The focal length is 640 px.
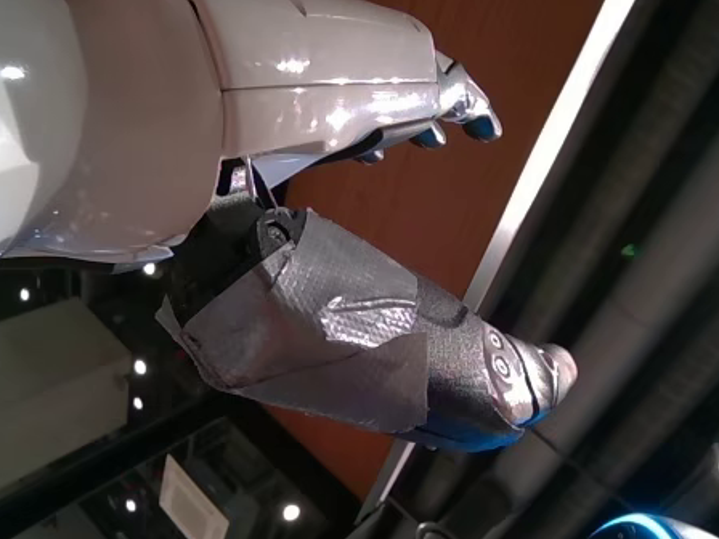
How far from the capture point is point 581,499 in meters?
3.002

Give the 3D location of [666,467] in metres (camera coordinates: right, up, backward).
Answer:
(1.351, -0.871, -2.715)

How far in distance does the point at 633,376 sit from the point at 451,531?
4.429 feet

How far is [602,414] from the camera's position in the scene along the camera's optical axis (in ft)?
9.497

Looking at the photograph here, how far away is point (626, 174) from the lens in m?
2.604

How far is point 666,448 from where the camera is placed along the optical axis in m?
2.700

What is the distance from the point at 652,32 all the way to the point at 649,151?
0.438 m

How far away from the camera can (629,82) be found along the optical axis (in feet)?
8.330

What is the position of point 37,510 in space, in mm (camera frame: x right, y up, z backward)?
(-378, -283, -728)

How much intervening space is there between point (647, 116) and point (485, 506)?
2054 mm

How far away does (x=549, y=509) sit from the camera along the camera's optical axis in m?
3.126

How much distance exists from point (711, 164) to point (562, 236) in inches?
26.26

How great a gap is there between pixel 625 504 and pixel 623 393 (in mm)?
538

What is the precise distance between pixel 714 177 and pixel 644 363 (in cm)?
83.4

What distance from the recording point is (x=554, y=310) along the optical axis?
293.4 centimetres

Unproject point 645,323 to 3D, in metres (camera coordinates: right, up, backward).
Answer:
(1.203, -0.227, -2.642)

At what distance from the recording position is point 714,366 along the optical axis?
250.8cm

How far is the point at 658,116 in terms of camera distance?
2468mm

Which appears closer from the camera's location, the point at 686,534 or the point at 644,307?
the point at 686,534
